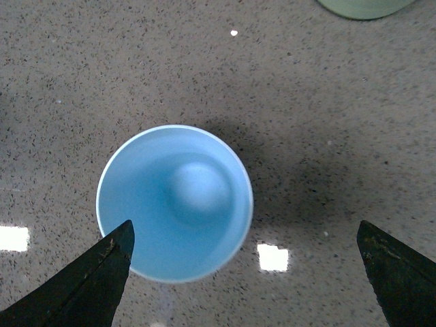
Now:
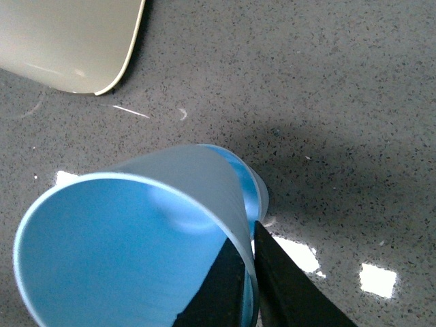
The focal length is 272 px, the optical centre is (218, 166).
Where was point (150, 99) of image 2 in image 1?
out of view
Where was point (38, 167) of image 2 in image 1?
out of view
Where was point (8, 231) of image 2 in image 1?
out of view
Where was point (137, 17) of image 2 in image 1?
out of view
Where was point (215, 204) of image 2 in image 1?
moved
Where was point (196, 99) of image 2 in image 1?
out of view
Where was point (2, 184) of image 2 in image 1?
out of view
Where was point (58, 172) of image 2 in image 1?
out of view
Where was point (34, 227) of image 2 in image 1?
on the gripper
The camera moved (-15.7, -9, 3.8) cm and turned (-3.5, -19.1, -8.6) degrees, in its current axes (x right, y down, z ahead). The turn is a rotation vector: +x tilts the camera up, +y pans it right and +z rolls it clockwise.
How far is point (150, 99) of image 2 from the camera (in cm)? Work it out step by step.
Same point in image 1: out of view, so can't triangulate
Estimated depth: about 29.1 cm
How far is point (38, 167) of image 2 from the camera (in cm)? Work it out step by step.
Same point in image 1: out of view, so can't triangulate
Estimated depth: about 34.8 cm
